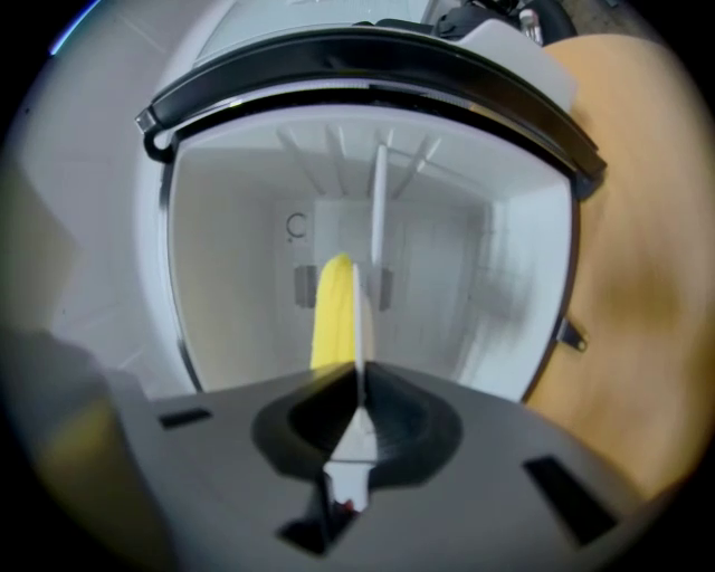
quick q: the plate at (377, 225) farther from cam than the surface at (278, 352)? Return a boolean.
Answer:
False
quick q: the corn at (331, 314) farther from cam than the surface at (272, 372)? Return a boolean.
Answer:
False
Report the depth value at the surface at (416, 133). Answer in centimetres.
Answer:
Maybe 9.9 cm.
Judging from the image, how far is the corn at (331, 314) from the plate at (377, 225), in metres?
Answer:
Close to 0.088 m.
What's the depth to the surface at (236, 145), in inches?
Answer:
It's 4.0 in away.
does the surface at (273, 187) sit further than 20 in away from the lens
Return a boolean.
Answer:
False
